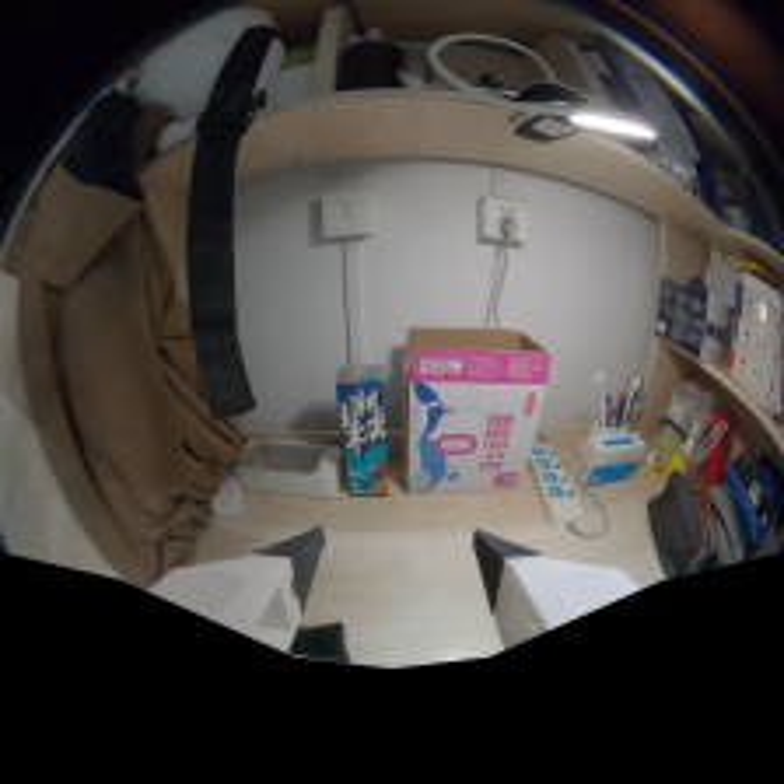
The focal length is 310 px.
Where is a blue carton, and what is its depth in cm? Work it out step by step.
Location: (362, 435)
Edges: (343, 432), (381, 429)
Apparent size = √((381 - 343)² + (432 - 429)²) = 38 px
Real size ≈ 6.1 cm
Depth = focal length · real size / apparent size = 310 · 6.1 / 38 = 49.8 cm
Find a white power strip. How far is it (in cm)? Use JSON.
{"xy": [561, 484], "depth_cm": 50.0}
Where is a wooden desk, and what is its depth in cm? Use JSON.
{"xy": [411, 523], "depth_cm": 49.1}
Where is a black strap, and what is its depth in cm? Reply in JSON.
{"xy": [222, 264], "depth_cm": 23.3}
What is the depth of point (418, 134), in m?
0.32
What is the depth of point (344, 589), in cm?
37.4
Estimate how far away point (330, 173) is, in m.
0.46
